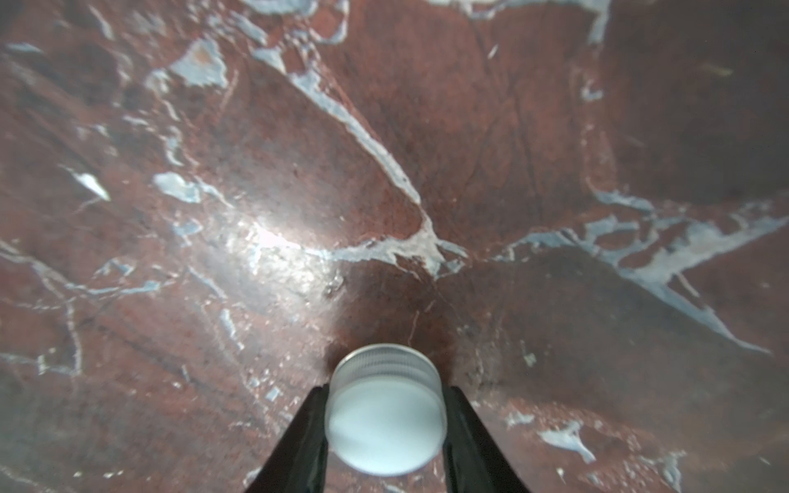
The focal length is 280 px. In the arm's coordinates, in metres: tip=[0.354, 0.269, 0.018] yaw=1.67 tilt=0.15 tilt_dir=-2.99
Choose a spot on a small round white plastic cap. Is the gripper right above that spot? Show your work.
Small round white plastic cap: at (384, 406)
Spot straight below the gripper: (389, 400)
Gap right in the image ≈ -0.001 m
Gap up in the image ≈ 0.010 m (measured parallel to the ground, though from here the point appears below the landing spot)
Image right, in the arm's axes = (cos(yaw), sin(yaw)) = (cos(1.67), sin(1.67)) = (-0.099, 0.995)
Image up, in the arm's axes = (-sin(yaw), cos(yaw)) = (-0.995, -0.099)
Move = gap right × image right + gap up × image up = -0.001 × (-0.099, 0.995) + 0.010 × (-0.995, -0.099) = (-0.010, -0.002) m
Target = tip + move = (0.354, 0.269) + (-0.010, -0.002) = (0.344, 0.267) m
Distance to move = √((-0.010)² + (-0.002)²) = 0.010 m
Lined up (within 0.02 m)? 0.010 < 0.02, so yes
